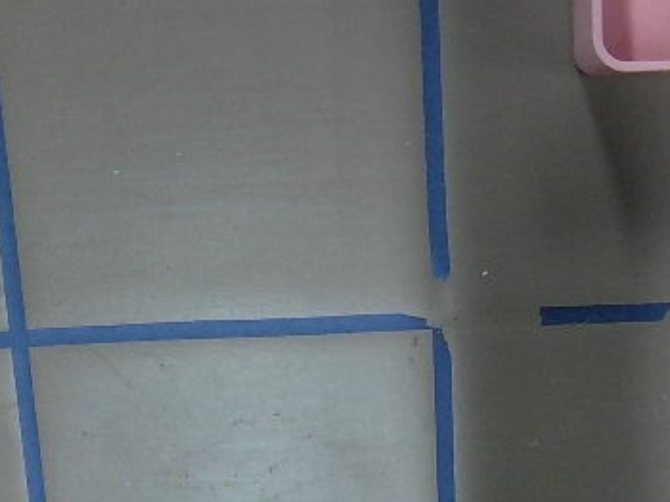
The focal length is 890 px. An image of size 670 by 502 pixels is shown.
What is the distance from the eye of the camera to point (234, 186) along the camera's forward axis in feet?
1.648

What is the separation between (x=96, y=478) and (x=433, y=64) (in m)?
0.305

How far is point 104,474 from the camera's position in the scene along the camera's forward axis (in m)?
0.523

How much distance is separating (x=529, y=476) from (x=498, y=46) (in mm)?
241

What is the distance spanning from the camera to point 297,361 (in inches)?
19.94

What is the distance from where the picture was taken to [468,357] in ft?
1.631

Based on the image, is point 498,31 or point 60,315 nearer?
point 498,31

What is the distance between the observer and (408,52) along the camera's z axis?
0.487m

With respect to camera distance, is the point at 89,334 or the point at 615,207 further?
the point at 89,334

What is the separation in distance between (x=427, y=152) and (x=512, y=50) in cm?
7.0

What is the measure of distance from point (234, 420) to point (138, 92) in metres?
0.190

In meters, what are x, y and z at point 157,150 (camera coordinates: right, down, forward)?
(-0.097, -0.055, 0.505)

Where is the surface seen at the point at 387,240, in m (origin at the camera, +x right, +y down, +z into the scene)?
(0.029, -0.006, 0.496)

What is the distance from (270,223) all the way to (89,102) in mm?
118

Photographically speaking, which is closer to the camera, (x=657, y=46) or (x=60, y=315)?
(x=657, y=46)

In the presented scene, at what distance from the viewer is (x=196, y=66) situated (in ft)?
1.637

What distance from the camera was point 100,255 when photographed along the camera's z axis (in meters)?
0.513

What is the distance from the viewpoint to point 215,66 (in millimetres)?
498

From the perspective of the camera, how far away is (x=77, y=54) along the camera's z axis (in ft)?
1.656

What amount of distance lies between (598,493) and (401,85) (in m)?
0.257

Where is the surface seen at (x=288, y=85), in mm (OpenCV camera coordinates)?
(-25, -89, 495)
